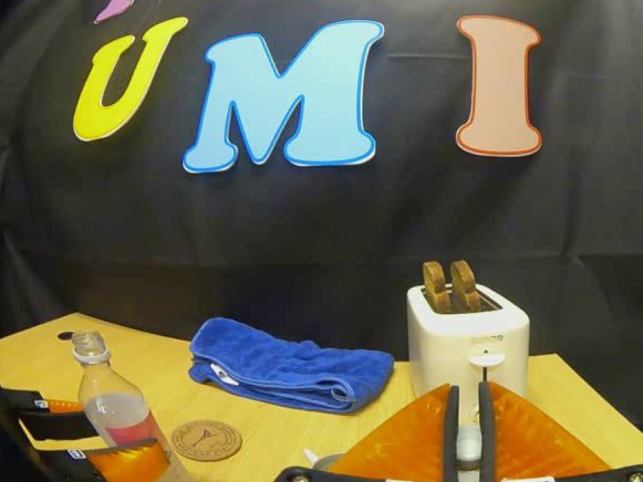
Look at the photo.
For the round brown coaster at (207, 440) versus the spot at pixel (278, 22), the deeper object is the spot at pixel (278, 22).
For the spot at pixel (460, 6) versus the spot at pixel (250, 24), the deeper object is the spot at pixel (250, 24).
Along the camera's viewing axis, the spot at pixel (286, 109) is 22.3 in out.
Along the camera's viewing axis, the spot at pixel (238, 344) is 23.2 in out.
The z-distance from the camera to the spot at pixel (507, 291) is 20.7 in.
